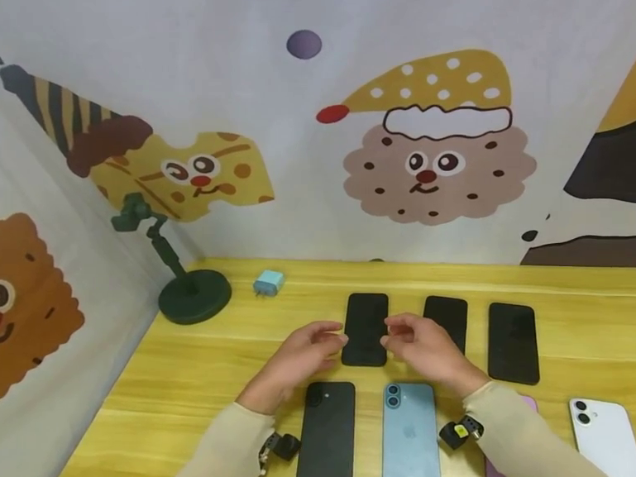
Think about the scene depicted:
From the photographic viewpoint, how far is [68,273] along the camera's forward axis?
537 millimetres

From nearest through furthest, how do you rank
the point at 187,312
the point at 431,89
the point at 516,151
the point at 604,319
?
the point at 431,89 → the point at 516,151 → the point at 604,319 → the point at 187,312

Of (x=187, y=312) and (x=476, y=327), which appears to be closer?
(x=476, y=327)

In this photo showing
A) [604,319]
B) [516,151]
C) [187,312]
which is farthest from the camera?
[187,312]

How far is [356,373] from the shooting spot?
57.9 cm

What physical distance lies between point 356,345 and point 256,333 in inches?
12.52

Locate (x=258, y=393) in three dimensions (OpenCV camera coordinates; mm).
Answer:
(-69, 201, 460)

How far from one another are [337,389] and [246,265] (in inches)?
13.79

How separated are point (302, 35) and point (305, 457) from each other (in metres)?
0.56

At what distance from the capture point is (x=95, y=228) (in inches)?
22.61

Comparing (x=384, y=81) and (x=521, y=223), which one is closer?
(x=384, y=81)

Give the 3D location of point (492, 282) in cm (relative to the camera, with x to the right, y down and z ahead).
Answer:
(31.6, 8.8, 67.2)

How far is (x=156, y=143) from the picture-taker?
555mm

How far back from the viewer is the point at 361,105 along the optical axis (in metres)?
0.47

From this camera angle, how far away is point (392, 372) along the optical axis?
572 mm

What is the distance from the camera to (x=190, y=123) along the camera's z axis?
52.5 centimetres

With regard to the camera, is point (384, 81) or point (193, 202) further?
point (193, 202)

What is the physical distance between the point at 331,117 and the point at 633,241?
0.58 m

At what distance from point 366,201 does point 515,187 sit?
0.22 metres

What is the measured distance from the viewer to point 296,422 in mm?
538

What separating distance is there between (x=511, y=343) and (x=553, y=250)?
0.26 metres

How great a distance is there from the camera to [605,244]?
63.8 centimetres

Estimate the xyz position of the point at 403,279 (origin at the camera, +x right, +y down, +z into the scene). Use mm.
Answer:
(160, 85, 707)
